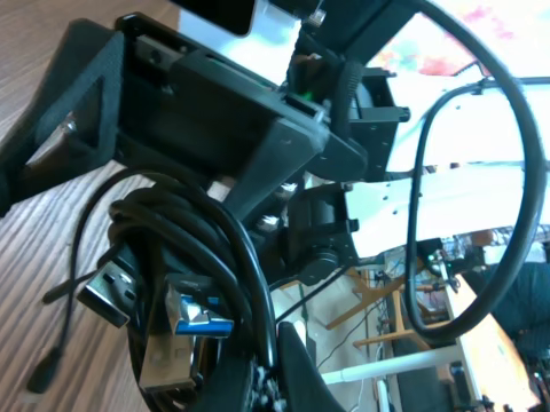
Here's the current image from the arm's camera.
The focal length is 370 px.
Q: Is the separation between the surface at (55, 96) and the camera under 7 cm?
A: no
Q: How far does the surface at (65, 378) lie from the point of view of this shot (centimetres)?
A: 26.3
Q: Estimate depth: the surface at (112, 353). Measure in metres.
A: 0.298
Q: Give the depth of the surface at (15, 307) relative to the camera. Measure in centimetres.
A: 25.6
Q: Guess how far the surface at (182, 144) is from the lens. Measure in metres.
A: 0.162
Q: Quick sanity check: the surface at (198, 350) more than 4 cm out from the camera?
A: yes
